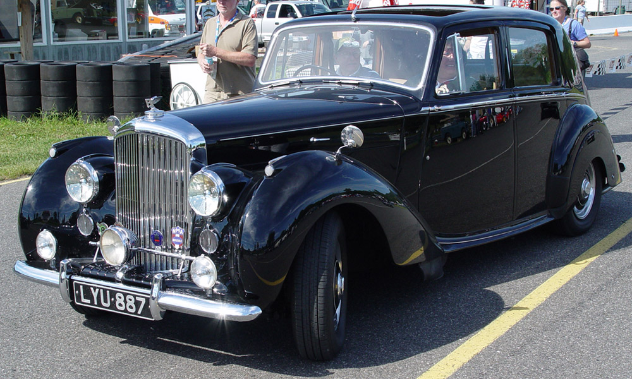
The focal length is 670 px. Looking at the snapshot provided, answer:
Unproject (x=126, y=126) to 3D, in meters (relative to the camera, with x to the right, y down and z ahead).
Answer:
(-0.96, -0.32, 3.41)

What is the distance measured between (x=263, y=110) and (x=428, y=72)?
3.56ft

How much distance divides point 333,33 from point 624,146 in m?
5.54

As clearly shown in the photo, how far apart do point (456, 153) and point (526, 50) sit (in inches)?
45.3

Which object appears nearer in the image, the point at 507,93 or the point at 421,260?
the point at 421,260

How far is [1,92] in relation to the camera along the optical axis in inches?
389

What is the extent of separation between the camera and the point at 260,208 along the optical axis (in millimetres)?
2941

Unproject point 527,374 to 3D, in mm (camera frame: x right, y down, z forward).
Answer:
(974, 852, 3100)

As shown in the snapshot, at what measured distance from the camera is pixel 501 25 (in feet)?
14.8

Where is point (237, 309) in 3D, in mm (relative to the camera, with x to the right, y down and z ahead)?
(-333, 507, 2846)

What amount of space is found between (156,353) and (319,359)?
0.82 meters

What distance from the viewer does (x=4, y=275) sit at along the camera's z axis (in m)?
4.44

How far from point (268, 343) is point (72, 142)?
172 centimetres

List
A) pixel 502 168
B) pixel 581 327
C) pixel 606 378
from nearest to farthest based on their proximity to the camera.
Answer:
1. pixel 606 378
2. pixel 581 327
3. pixel 502 168

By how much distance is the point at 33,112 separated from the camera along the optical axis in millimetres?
9828

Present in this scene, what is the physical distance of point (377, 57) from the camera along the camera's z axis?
4238 mm

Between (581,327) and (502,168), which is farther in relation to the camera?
(502,168)

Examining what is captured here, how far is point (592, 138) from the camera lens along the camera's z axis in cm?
500

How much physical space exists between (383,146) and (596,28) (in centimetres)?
3378

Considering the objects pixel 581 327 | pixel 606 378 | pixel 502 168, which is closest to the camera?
pixel 606 378

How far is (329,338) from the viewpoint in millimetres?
3098

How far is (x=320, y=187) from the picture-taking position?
3.08 metres
